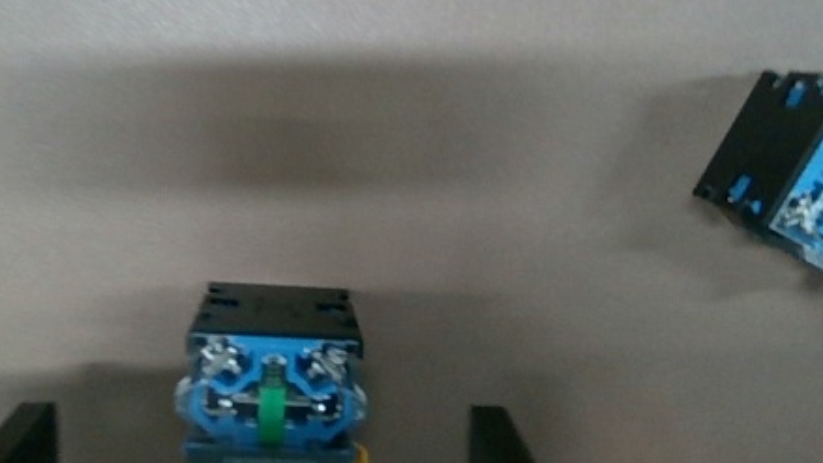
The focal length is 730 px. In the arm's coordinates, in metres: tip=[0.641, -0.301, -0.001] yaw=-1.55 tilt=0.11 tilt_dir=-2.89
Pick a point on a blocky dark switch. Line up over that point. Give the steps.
Blocky dark switch: at (269, 413)
Spot straight below the gripper: (263, 423)
Offset right in the picture ≈ 0.001 m
Offset up in the picture ≈ 0.014 m
Picture right, in the arm's axes = (cos(yaw), sin(yaw)) = (cos(-1.55), sin(-1.55)) = (0.021, -1.000)
Picture up, in the arm's axes = (-sin(yaw), cos(yaw)) = (1.000, 0.021)
Move = offset right × picture right + offset up × picture up = 0.001 × (0.021, -1.000) + 0.014 × (1.000, 0.021) = (0.014, -0.001) m
Target = tip + move = (0.641, -0.301) + (0.014, -0.001) = (0.655, -0.302) m
Distance to move = √(0.014² + (-0.001)²) = 0.014 m
Lined up to begin with (within 0.02 m)? 0.014 < 0.02, so yes
